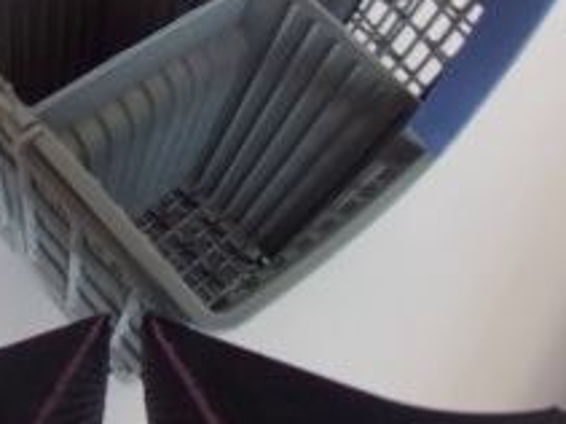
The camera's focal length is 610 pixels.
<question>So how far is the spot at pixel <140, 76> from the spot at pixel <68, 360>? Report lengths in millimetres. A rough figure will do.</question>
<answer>88</answer>
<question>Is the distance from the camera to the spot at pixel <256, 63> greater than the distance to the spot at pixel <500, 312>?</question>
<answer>No.</answer>
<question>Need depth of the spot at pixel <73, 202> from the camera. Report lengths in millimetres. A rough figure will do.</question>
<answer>111</answer>
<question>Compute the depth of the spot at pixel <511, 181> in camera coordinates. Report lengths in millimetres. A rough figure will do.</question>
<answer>312</answer>
